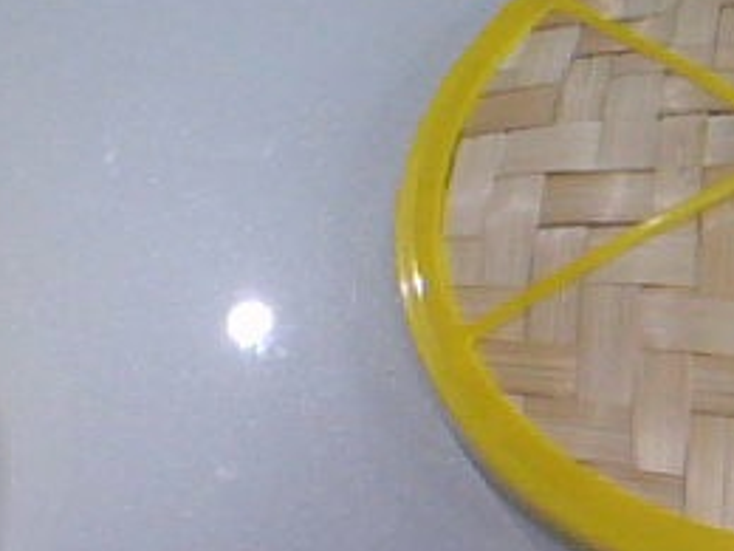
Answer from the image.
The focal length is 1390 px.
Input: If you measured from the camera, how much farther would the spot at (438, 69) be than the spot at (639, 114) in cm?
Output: 6.4 centimeters
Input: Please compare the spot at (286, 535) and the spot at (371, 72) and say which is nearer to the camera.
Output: the spot at (286, 535)
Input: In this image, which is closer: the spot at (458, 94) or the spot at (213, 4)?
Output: the spot at (458, 94)
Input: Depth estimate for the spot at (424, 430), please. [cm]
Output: 38.1 centimeters
